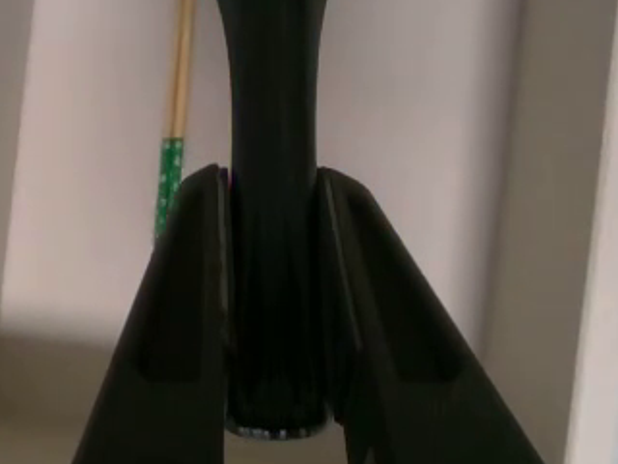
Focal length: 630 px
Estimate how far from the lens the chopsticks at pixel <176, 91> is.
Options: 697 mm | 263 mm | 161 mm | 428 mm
428 mm
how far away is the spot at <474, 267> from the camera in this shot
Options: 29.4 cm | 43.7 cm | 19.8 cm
43.7 cm
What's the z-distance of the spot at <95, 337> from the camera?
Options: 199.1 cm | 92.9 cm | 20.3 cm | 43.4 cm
43.4 cm
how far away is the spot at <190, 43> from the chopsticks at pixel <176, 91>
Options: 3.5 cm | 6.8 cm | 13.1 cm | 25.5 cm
3.5 cm
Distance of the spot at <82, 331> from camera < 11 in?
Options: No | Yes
No
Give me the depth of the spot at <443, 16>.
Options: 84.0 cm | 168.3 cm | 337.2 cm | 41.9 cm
41.9 cm
